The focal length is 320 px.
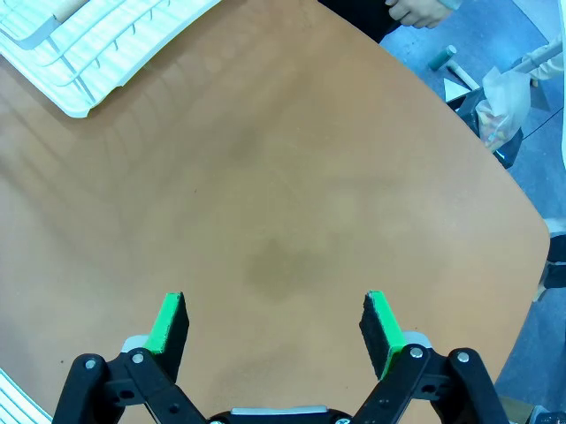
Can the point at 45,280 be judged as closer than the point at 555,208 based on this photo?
Yes

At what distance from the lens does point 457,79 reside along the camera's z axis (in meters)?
1.330

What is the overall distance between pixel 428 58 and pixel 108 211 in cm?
154.6

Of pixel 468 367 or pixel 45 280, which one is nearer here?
pixel 468 367

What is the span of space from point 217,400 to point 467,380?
0.252 m

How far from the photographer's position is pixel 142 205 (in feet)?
0.913

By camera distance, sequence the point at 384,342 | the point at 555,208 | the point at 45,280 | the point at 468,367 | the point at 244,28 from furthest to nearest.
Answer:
1. the point at 555,208
2. the point at 244,28
3. the point at 45,280
4. the point at 384,342
5. the point at 468,367

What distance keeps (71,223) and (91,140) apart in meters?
0.086

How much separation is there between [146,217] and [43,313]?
150mm

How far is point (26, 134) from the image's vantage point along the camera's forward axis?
264 mm

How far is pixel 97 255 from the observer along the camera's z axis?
0.871 feet

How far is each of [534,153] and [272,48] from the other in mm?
1891

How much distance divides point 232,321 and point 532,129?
2.084 meters

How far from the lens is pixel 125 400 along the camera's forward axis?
0.283 ft

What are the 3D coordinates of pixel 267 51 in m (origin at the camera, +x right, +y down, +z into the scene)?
(-0.017, -0.181, 0.318)

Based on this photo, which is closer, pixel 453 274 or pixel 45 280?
pixel 45 280

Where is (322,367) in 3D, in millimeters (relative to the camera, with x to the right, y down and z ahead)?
(37, 144, 286)

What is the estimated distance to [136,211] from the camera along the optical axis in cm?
27.7

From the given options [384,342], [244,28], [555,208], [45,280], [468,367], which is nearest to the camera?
[468,367]

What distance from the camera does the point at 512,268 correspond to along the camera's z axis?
34.0cm

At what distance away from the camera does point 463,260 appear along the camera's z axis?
32.7 centimetres

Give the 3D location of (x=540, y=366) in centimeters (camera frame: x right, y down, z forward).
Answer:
(157.5, 90.8, 135.3)

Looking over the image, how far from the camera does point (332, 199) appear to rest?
30.8 centimetres
